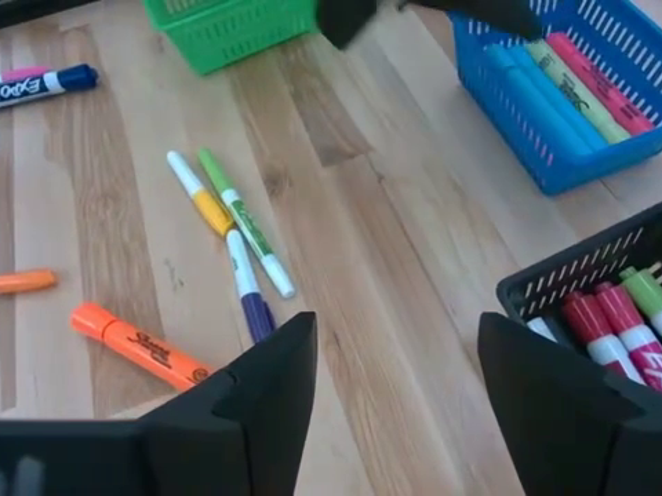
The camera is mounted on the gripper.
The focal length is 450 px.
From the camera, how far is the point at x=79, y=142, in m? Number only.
0.361
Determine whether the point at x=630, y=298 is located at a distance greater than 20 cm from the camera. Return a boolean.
True
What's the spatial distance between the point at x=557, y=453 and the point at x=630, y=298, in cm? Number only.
21.3
